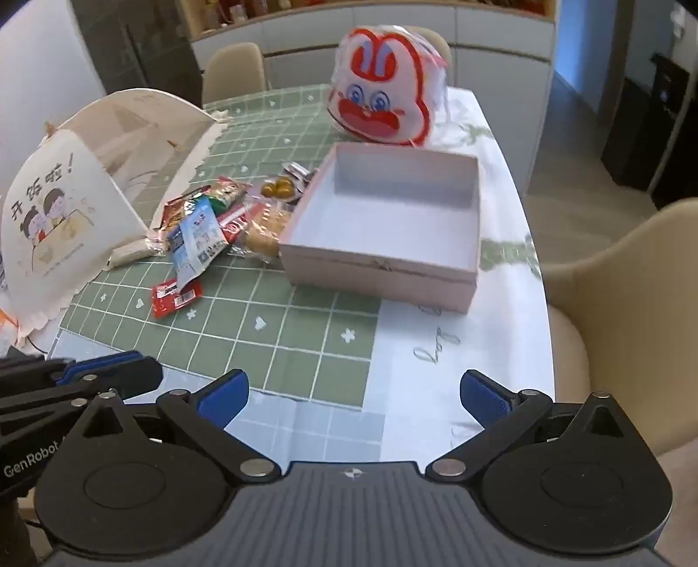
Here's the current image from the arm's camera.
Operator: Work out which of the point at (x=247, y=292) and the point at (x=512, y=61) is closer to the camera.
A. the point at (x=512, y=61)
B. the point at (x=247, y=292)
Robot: B
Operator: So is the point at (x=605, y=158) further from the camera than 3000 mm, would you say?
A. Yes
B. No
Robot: B
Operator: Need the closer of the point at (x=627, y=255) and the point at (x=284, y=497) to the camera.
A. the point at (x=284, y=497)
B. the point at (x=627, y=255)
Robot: A
